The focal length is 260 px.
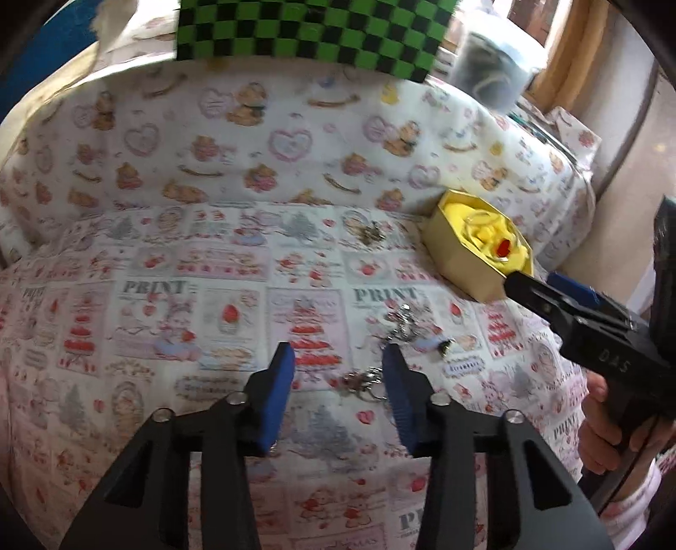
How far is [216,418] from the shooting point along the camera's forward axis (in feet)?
0.212

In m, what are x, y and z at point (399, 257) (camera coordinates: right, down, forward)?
(0.055, -0.022, 0.224)

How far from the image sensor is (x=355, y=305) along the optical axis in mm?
185

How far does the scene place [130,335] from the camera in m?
0.126

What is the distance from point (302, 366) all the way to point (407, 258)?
0.133 m

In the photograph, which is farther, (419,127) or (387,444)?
(419,127)

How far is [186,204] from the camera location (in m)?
0.204

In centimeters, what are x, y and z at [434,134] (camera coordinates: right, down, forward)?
(8.7, -13.2, 19.2)

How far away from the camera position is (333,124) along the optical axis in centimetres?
17.8

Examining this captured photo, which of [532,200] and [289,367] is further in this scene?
[532,200]

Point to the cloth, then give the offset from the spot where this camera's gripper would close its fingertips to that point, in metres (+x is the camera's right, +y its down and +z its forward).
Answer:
[169, 296], offset (-0.112, -0.025, 0.019)

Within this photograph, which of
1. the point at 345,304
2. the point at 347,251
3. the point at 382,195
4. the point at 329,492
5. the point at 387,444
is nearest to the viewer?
the point at 329,492

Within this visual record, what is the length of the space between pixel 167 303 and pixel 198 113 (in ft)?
0.463

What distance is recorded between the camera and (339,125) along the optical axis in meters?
0.180

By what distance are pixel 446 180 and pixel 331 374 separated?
0.712 ft

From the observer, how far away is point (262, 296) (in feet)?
0.558

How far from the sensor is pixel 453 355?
17.5cm

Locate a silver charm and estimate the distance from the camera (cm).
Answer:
[363, 383], 15.2 cm

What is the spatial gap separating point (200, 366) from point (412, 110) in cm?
24.0
